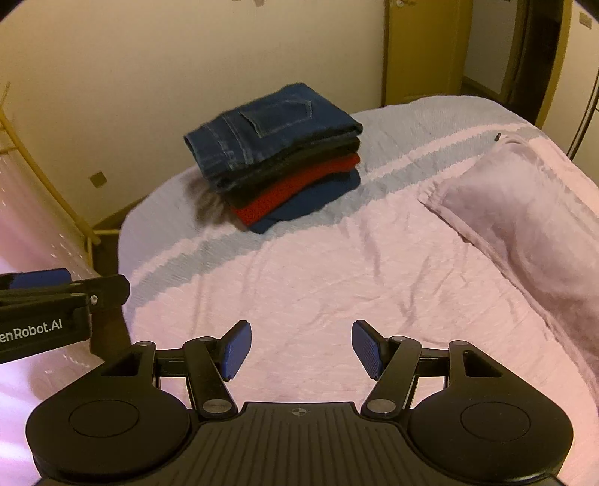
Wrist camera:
* **deeper object, point <352, 473> vs point <356, 220>:** point <356, 220>
* **est. distance point <109, 163> to point <110, 179> (centimetres):** 10.9
* **depth reading for point <284, 33> (centimetres):** 115.2
* **point <413, 270> distance from viewpoint (centimetres):** 46.4
* **lens-to-point <109, 163> distance (centimetres):** 128.8
* **point <74, 268> compared to point <110, 179>, nearer:** point <74, 268>
* **est. distance point <284, 33> to point <413, 270> (centimetres):** 147.5
